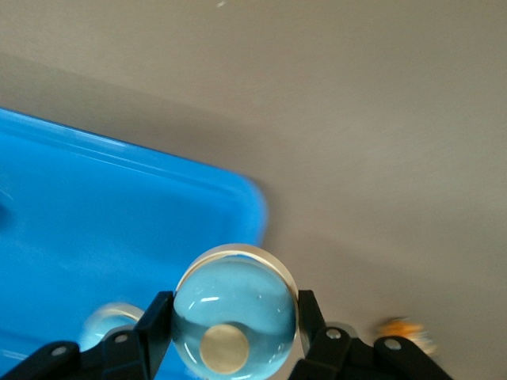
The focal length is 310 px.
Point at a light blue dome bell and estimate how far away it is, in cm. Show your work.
Location: (235, 279)
Edge pixels: (173, 311), (298, 311)
Size in pixels = 298 - 173 = 125 px
Actual size ~ 5.6 cm
Depth = focal length * actual size / size in pixels = 310 * 5.6 / 125 = 13.9 cm
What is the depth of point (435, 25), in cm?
25.2
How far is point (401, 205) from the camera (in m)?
0.278
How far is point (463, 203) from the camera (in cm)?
27.7
